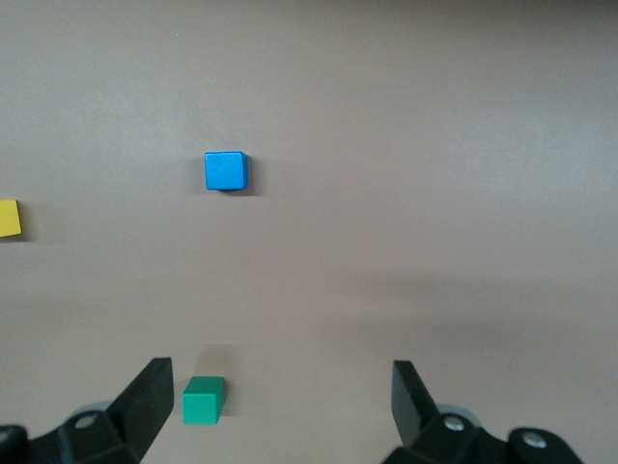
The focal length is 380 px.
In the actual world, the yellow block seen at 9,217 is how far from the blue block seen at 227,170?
My estimate is 32.2 cm.
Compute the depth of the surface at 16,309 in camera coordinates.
I'd say 55.7 cm.
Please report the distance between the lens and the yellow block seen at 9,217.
The yellow block seen at 9,217 sits about 52.0 cm away.
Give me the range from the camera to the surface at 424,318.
Estimated at 57.6 cm.
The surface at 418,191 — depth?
Depth: 55.1 cm.
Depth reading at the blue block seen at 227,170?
49.0 cm from the camera.
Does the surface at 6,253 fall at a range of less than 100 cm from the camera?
Yep.
